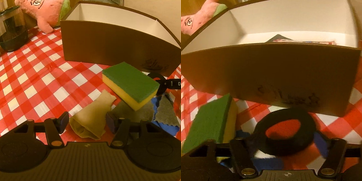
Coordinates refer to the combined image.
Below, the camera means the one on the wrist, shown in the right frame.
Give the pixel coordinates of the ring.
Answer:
[286, 134]

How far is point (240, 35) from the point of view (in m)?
0.43

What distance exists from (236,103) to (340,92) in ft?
0.60

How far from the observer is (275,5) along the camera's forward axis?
12.01 inches

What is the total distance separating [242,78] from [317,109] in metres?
0.11

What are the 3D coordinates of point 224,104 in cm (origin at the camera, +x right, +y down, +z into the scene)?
(-7.3, 2.0, 19.8)

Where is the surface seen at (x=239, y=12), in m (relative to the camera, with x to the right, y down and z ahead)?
(-0.103, -0.238, 0.358)

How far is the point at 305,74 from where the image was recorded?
13.1 cm

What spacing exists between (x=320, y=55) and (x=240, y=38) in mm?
372

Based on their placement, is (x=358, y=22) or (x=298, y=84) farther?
(x=358, y=22)

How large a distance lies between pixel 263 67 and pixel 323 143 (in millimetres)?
98

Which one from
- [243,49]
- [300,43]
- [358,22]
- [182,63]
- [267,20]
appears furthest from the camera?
[267,20]

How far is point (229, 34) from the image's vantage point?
0.39 metres

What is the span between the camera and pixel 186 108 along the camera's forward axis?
289 millimetres

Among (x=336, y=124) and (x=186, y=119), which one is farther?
(x=186, y=119)

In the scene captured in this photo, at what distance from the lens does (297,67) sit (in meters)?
0.13

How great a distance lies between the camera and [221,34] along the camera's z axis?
0.36 metres

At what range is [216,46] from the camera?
352mm
